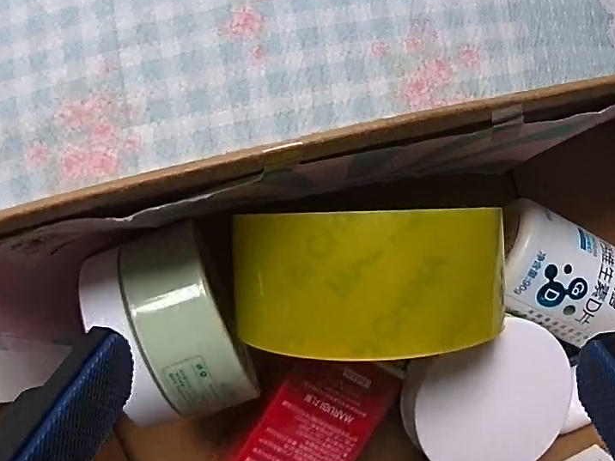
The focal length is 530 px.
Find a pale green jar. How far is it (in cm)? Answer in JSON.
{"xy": [181, 342], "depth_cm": 14.7}
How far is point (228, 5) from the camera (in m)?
0.22
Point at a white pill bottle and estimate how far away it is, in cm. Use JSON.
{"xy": [593, 290], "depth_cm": 20.1}
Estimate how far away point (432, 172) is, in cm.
21.6
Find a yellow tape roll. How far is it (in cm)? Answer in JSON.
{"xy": [370, 282], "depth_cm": 14.4}
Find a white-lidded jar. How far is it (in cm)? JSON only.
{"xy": [486, 402], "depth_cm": 18.4}
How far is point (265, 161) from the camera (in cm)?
13.0
